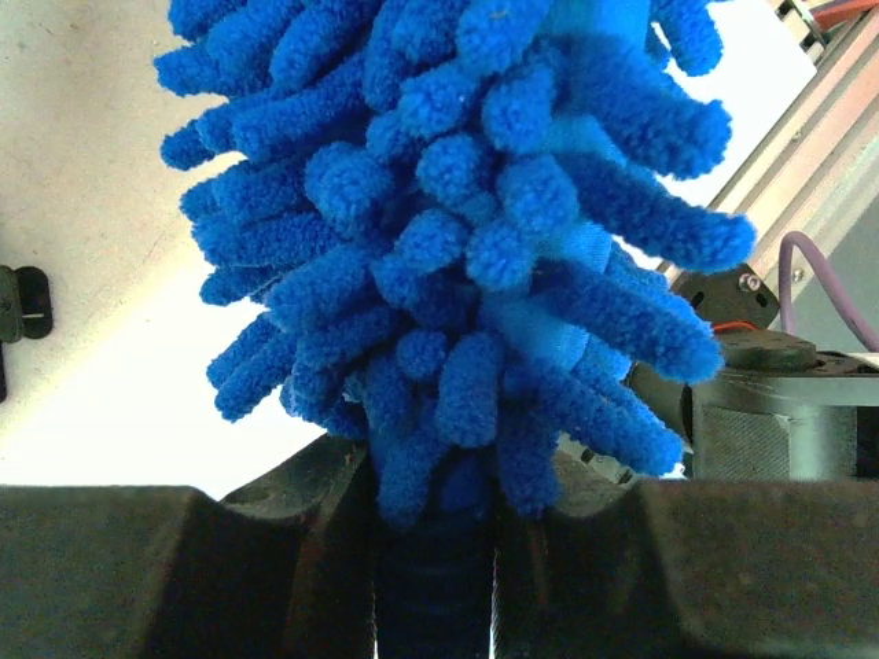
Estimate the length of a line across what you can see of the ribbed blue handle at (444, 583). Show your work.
Physical size ≈ 2.1 cm
Opposite edges: (375, 583), (492, 583)
Apparent size = 492 - 375 = 117 px
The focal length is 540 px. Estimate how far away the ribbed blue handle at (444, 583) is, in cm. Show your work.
Depth = focal length × physical size / apparent size = 540 × 2.1 / 117 = 9.7 cm
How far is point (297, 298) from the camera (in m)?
0.078
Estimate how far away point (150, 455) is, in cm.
28.7
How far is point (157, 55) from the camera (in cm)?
27.4
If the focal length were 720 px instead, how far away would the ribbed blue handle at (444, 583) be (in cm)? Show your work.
Depth = focal length × physical size / apparent size = 720 × 2.1 / 117 = 12.9 cm
